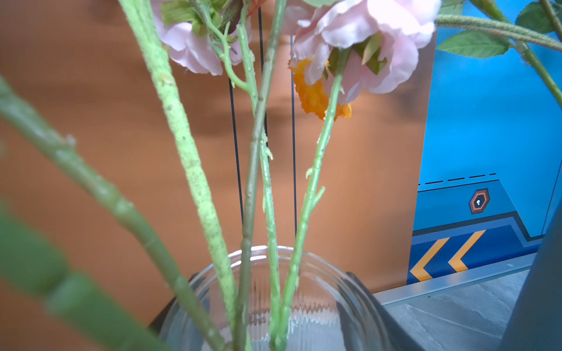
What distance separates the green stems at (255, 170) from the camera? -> 7.6 cm
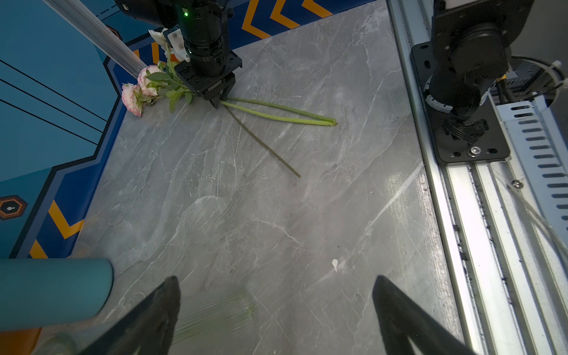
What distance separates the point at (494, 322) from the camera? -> 20.0 cm
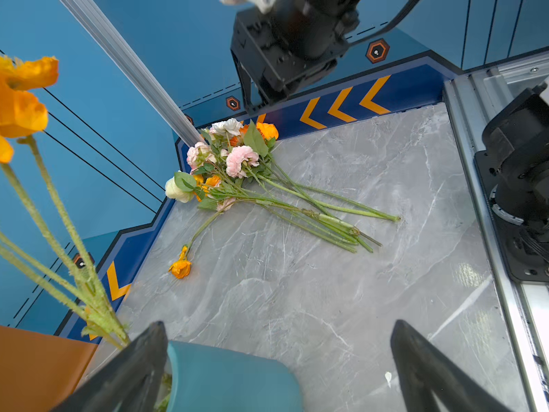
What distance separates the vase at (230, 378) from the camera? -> 20.0 cm
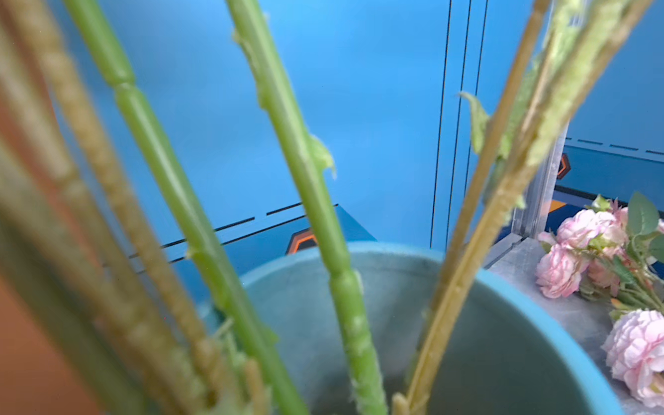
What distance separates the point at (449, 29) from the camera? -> 33.4 cm
